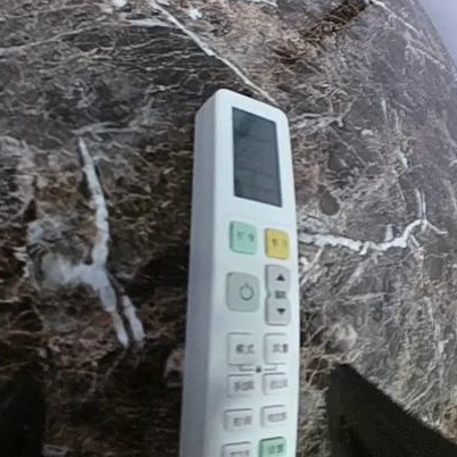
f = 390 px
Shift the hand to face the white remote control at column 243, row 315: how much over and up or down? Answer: 1.8 cm to the right; 0.3 cm up
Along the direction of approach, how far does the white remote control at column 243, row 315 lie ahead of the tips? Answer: 2.7 cm
